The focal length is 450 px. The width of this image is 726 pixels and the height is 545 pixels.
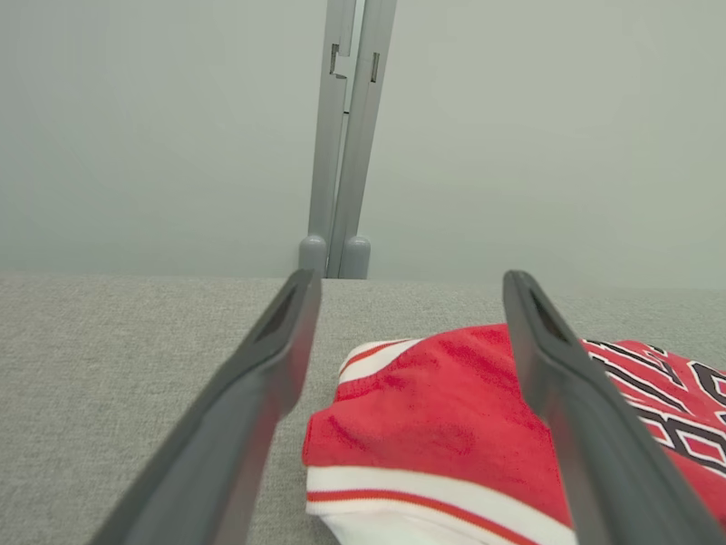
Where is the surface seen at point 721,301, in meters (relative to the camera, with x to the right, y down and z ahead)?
(0.382, 0.031, 0.437)

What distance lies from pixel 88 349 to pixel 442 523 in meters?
0.214

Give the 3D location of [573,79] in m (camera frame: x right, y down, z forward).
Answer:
(0.299, -0.275, 0.597)

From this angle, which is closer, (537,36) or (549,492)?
(549,492)

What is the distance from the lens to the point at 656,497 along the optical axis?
56 millimetres

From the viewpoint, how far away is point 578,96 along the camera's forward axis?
61.2cm

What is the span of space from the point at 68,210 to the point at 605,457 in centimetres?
67.2

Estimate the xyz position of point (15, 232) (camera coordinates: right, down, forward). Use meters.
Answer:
(-0.443, -0.051, 0.589)

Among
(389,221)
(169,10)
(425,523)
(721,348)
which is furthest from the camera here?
(389,221)

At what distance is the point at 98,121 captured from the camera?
0.530 metres

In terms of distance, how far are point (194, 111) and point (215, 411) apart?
0.548m

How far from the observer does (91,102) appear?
0.518 m

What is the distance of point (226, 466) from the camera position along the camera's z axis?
0.065 meters

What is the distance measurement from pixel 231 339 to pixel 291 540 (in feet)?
0.421

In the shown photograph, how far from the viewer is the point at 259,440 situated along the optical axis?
2.90 inches

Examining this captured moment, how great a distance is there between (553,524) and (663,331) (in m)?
0.276

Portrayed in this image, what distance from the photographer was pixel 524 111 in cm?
61.2

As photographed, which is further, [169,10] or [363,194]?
[363,194]

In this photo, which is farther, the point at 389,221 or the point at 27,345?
the point at 389,221

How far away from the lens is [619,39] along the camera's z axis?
0.575 metres

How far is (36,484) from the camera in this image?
0.191 metres

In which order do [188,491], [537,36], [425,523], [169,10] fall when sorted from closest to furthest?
[188,491] < [425,523] < [169,10] < [537,36]

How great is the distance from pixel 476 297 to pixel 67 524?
29.4 cm
